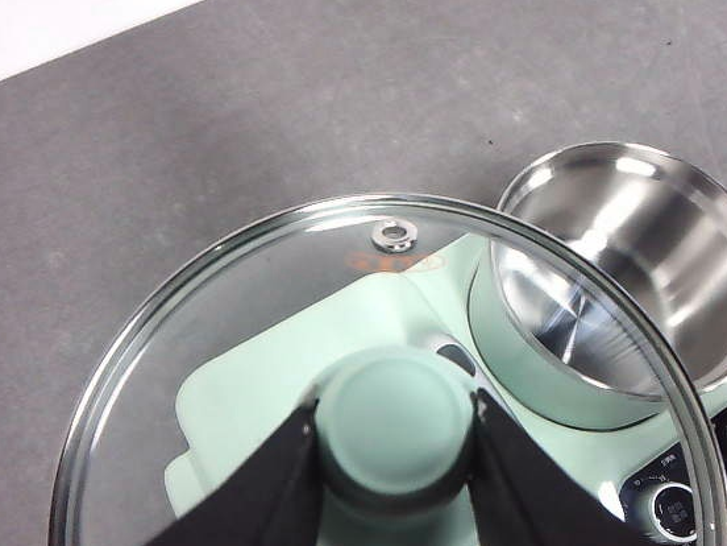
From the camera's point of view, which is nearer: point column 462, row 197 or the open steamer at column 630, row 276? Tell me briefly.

Should be the open steamer at column 630, row 276.

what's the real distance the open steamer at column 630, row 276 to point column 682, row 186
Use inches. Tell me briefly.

2.8 inches

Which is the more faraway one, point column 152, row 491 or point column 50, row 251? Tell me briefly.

Point column 50, row 251 is the farther one.

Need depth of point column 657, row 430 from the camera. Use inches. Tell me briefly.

Its depth is about 14.4 inches.

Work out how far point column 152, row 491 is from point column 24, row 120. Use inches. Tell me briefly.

About 13.5 inches, straight-line.

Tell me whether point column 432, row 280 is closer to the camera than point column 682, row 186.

No.

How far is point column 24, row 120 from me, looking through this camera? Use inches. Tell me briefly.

Its depth is about 21.2 inches.

